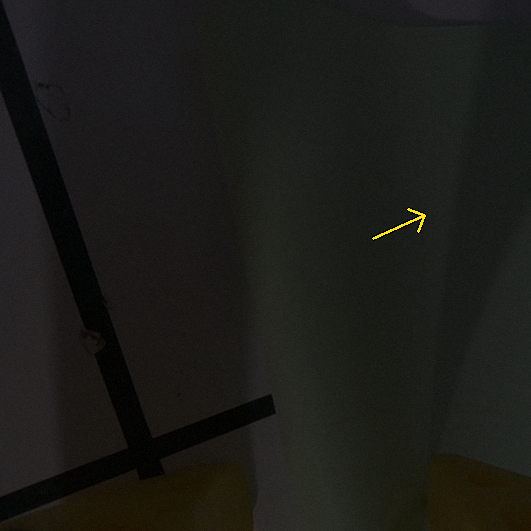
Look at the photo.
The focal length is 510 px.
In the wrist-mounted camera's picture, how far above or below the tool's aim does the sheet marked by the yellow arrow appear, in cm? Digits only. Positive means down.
-4.4
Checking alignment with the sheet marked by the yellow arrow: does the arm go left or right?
right
